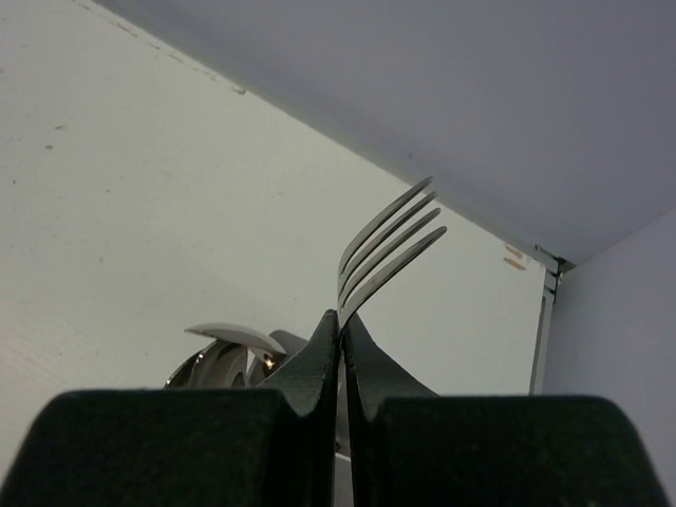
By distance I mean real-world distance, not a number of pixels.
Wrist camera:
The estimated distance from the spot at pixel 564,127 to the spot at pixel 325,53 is 0.28 m.
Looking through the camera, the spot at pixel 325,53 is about 0.48 m away.
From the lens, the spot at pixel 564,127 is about 0.44 m away.
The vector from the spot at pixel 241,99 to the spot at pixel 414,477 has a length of 0.53 m.
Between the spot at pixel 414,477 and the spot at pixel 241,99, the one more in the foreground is the spot at pixel 414,477.
